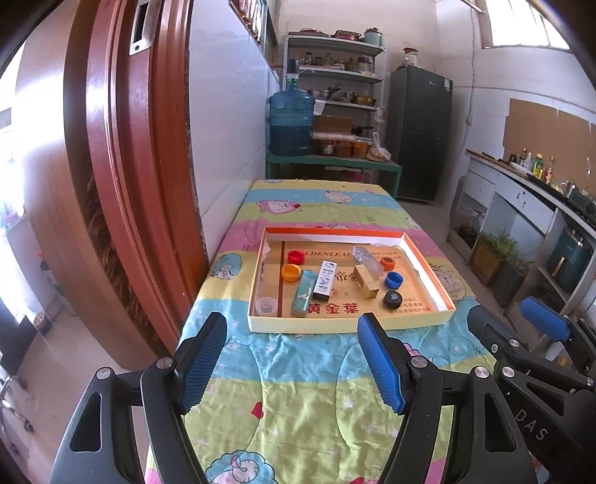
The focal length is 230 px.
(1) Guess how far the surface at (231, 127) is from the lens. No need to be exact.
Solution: about 0.51m
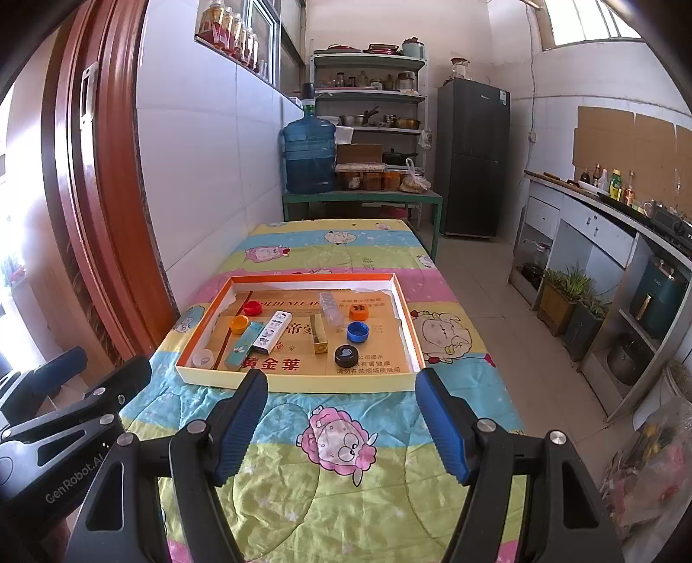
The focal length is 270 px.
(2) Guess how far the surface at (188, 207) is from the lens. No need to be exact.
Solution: about 0.45m
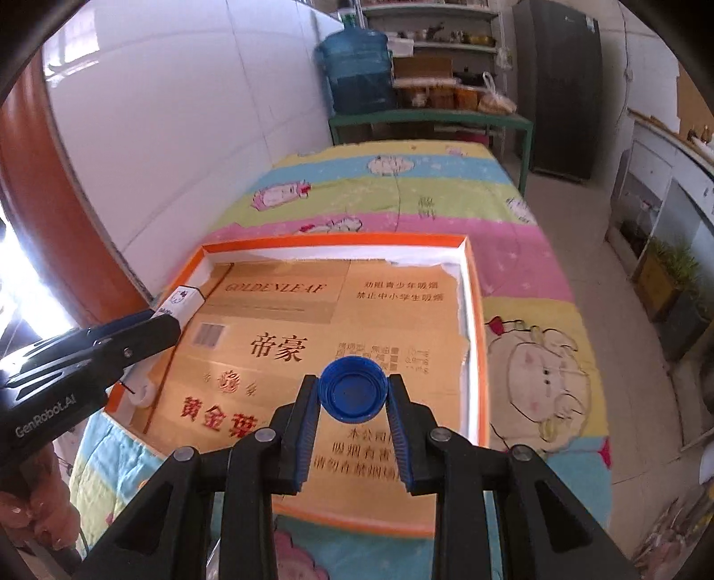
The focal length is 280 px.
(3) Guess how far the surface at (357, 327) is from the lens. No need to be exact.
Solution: about 0.21m
